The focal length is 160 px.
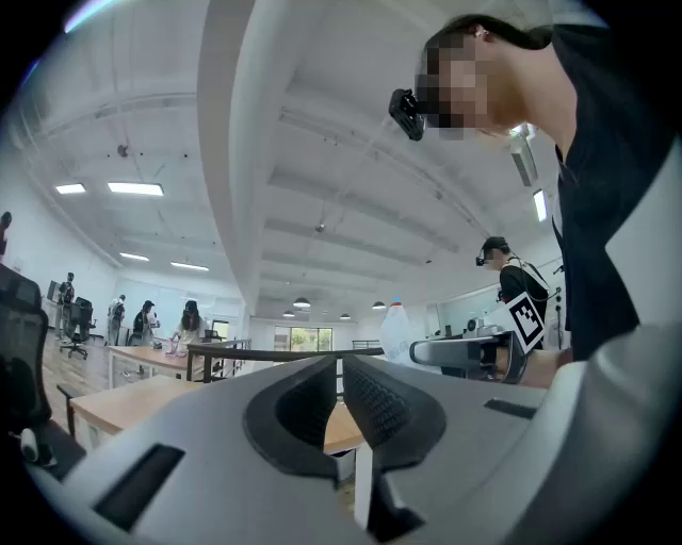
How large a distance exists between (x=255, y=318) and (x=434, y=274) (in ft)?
25.778

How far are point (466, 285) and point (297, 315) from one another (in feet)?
22.573

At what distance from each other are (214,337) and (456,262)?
769.6 centimetres

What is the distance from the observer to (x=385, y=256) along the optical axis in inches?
205.28

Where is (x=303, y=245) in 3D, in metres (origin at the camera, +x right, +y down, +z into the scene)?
(-1.159, -0.863, 4.810)

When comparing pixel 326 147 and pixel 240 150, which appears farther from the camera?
pixel 326 147

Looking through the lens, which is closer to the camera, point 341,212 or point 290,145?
point 290,145

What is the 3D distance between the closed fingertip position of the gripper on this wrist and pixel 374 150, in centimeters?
263.3

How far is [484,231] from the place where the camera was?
361.3cm

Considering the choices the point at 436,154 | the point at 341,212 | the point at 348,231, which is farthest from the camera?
the point at 348,231

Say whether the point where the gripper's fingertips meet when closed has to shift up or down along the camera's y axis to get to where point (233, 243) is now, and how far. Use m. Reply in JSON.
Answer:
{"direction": "up", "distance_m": 0.433}

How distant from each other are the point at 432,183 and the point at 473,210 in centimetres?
165.7

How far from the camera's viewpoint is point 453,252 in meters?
4.835

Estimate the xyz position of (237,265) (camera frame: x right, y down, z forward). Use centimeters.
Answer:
(-172.1, -13.2, 240.0)

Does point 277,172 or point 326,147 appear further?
point 277,172

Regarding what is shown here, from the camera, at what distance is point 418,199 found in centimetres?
310.6

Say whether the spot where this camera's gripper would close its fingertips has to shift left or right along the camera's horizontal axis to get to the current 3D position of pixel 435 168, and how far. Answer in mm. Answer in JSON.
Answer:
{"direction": "right", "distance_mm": 1579}

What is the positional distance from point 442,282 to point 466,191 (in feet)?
12.718

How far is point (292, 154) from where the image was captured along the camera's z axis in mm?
2204

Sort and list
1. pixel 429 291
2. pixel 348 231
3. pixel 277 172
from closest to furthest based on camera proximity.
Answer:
1. pixel 277 172
2. pixel 348 231
3. pixel 429 291

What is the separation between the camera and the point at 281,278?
6.272 m

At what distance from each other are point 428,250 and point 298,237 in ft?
14.441

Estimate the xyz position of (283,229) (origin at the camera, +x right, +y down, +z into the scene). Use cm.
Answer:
(-146.6, -113.8, 393.5)

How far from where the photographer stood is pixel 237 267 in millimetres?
2464

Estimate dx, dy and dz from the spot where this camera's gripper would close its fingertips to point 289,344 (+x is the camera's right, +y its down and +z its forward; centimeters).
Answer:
(-223.8, 301.3, 633.8)

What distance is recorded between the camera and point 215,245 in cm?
437.5

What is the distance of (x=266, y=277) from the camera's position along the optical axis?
20.156 ft
